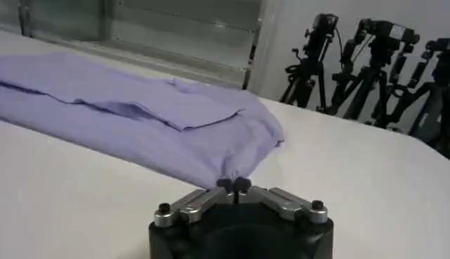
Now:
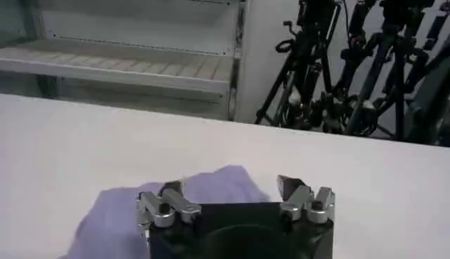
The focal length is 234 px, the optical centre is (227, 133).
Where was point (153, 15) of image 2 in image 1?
[194, 33]
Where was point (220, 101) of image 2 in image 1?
hidden
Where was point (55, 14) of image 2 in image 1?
[122, 23]
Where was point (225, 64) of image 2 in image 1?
[243, 76]
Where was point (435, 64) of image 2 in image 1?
[413, 100]
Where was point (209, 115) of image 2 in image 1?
hidden
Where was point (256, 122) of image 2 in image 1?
hidden
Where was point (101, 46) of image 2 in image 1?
[151, 50]
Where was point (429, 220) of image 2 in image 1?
[331, 138]
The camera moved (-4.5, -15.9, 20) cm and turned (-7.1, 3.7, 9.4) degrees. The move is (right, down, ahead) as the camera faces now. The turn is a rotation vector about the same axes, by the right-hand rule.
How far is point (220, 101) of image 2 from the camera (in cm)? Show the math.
Same point in image 1: hidden, so can't triangulate
Estimated depth ≈ 111.2 cm
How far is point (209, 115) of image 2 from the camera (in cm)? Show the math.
Same point in image 1: hidden, so can't triangulate
Estimated depth ≈ 114.4 cm
